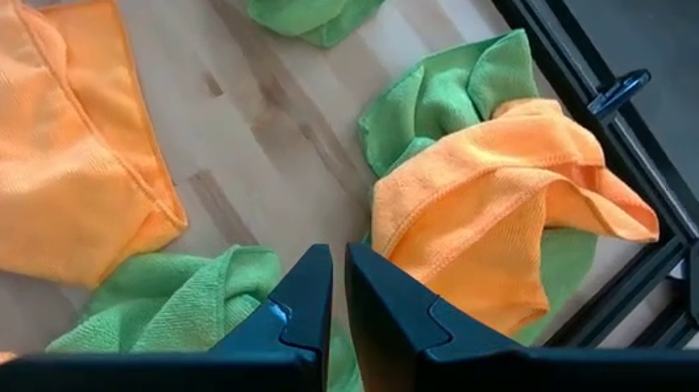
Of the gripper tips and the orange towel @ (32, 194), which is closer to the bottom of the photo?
the gripper tips
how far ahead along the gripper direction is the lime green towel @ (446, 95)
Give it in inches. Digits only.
11
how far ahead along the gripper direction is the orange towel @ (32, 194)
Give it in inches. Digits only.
6
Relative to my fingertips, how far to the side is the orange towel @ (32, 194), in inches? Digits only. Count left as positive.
7
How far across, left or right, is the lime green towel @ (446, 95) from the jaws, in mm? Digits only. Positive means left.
-108
